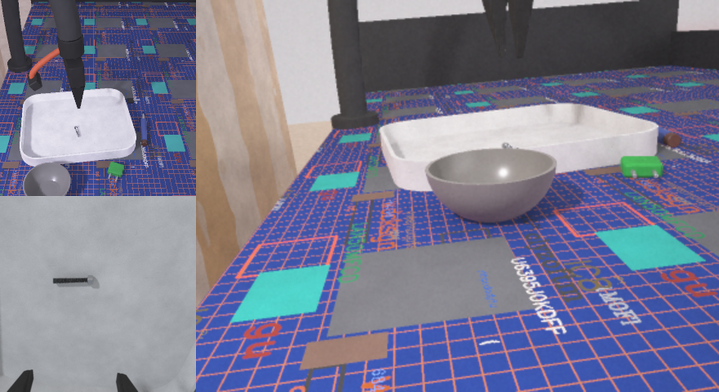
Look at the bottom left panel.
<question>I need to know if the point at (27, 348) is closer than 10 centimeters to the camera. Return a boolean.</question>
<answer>false</answer>
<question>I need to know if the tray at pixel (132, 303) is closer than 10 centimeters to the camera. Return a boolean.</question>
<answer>false</answer>
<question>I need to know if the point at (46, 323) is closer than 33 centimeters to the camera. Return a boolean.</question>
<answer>true</answer>
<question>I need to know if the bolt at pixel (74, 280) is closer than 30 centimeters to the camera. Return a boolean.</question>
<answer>true</answer>
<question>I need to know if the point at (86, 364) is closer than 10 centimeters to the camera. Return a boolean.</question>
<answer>false</answer>
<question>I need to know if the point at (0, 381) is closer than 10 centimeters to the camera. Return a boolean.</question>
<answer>false</answer>
